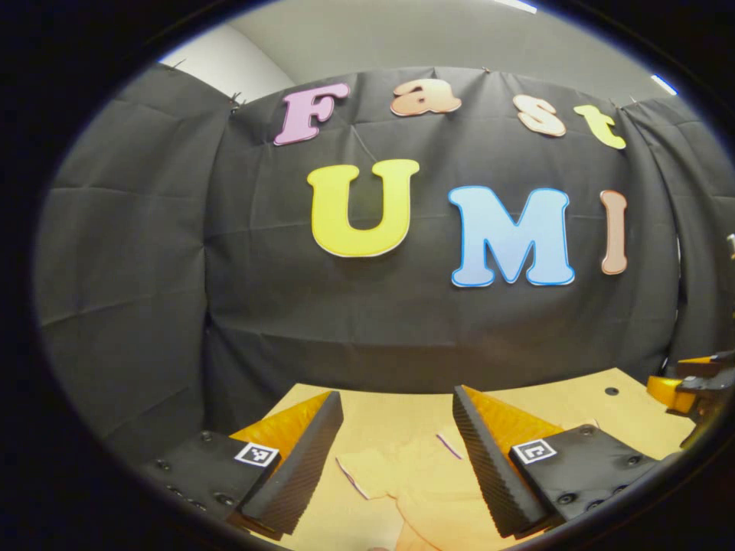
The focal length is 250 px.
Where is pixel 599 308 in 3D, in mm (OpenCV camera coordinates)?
(793, 124, 552)

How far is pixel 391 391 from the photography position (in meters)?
0.727

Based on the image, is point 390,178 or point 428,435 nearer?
point 428,435

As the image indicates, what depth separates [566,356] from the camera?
58.6 centimetres

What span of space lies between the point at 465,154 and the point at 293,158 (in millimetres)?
665

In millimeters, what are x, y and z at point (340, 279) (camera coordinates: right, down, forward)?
(-86, 15, 770)

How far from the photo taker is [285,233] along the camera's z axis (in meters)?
0.831

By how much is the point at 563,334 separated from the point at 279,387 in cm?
103.7

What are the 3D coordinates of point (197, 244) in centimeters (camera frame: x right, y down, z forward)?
(-75.8, -15.8, 89.2)

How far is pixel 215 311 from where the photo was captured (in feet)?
2.878

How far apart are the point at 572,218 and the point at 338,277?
0.832 m

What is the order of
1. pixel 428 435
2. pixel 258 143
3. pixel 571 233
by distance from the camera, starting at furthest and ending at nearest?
pixel 258 143, pixel 571 233, pixel 428 435

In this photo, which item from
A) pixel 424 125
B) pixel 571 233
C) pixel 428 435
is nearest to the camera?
pixel 428 435

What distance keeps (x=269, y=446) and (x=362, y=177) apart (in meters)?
0.859

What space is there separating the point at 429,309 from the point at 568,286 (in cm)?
47.6

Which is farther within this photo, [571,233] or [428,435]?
[571,233]

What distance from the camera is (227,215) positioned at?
0.892 m

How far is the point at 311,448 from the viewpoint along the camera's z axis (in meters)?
0.083

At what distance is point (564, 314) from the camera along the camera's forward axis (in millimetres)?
590

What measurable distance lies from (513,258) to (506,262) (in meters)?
0.029

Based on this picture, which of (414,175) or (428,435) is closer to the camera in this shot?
(428,435)

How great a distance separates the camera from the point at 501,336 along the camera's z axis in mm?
644

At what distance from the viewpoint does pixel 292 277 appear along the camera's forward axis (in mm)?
805
